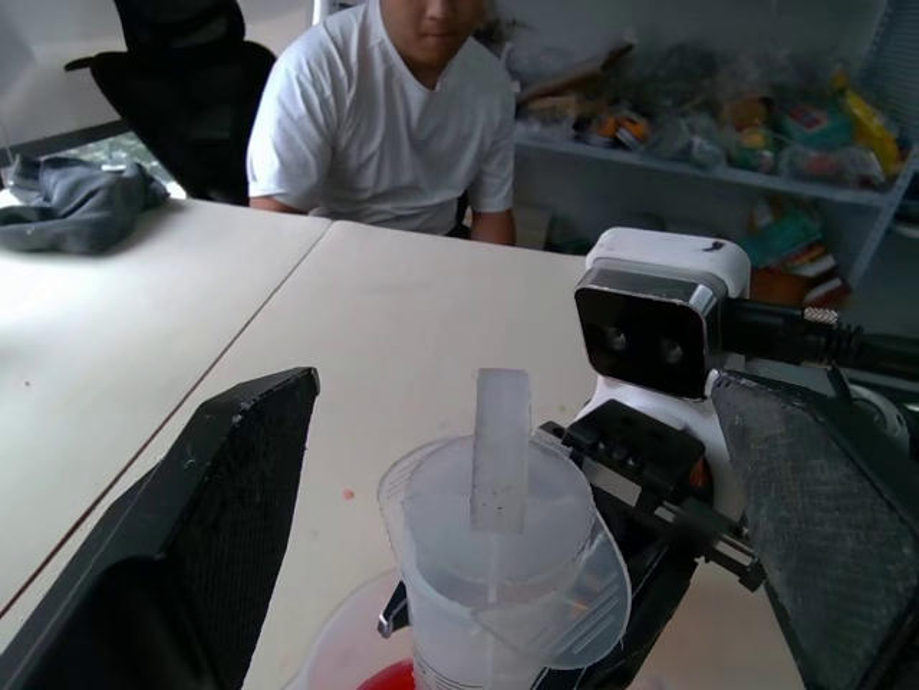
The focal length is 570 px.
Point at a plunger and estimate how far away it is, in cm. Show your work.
Location: (500, 450)
Edge pixels: (493, 604), (506, 370)
Span in the image = √((506 − 493)² + (604 − 370)²) = 234 px
Physical span ≈ 4.4 cm
Depth = focal length × physical span ÷ span in the image = 570 × 4.4 ÷ 234 = 10.7 cm
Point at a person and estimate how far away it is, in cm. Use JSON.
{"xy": [388, 114], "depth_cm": 91.6}
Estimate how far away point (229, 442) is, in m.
0.07
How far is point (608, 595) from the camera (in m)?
0.12
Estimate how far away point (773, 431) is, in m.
0.08
